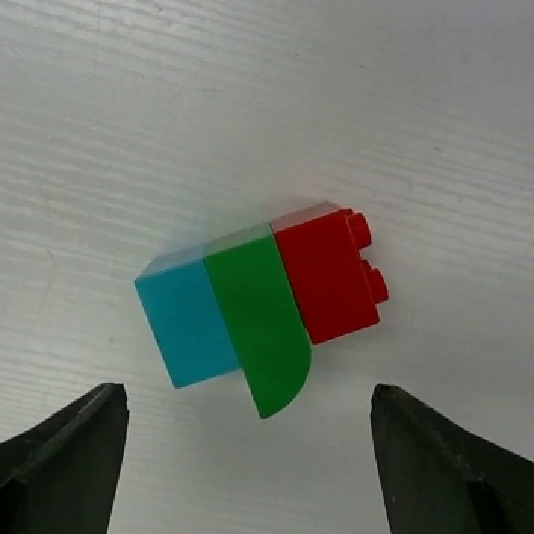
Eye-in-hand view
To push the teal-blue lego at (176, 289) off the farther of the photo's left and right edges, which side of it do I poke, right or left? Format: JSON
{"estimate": "left"}

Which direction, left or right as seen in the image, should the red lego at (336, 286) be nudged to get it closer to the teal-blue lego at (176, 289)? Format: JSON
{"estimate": "left"}

